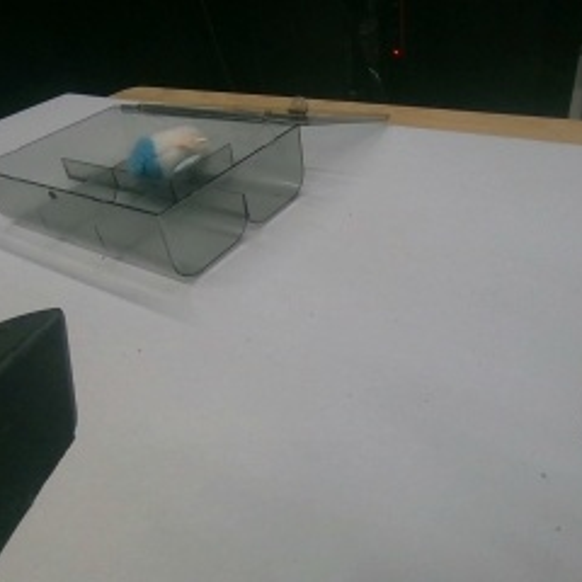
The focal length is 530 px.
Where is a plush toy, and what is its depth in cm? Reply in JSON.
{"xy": [166, 151], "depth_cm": 33.6}
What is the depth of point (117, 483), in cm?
18.3
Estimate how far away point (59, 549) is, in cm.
16.6
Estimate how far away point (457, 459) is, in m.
0.173
